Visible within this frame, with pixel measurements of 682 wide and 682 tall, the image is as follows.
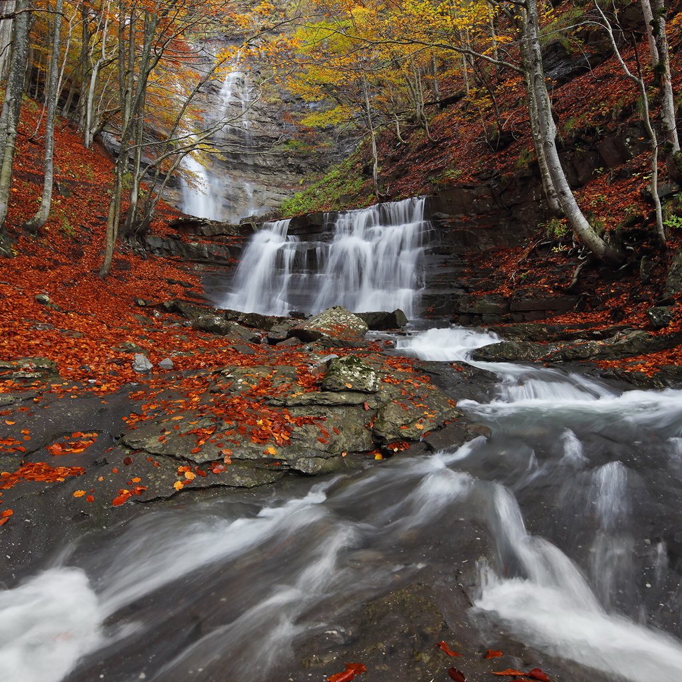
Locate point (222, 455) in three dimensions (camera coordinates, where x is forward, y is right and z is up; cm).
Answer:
(416, -126, -122)

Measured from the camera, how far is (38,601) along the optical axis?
2.65m

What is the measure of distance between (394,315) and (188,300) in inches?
263

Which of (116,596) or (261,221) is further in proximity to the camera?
(261,221)

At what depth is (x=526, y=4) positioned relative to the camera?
918 cm

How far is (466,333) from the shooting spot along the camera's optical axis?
33.8 feet

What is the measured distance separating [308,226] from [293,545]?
15.9m

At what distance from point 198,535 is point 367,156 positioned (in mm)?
25342

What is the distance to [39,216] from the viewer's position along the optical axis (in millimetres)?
10484

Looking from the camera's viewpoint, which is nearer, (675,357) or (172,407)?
(172,407)

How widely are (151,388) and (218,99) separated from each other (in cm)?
3733

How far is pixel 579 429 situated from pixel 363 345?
15.6ft

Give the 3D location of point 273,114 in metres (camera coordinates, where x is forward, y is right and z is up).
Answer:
(34.44, -5.95, 19.97)

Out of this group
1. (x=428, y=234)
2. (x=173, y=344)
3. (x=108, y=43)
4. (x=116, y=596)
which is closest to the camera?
(x=116, y=596)

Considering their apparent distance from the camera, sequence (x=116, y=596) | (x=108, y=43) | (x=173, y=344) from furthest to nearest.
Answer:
(x=108, y=43), (x=173, y=344), (x=116, y=596)

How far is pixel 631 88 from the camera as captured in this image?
11.8 m

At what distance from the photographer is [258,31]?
35.7 ft

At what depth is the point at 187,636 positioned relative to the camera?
8.09 feet

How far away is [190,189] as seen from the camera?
84.7ft

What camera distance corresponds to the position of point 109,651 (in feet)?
7.73

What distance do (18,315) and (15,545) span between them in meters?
5.24

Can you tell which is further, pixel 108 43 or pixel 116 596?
pixel 108 43

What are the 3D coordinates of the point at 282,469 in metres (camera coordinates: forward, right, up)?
(4.30, -0.65, -1.41)
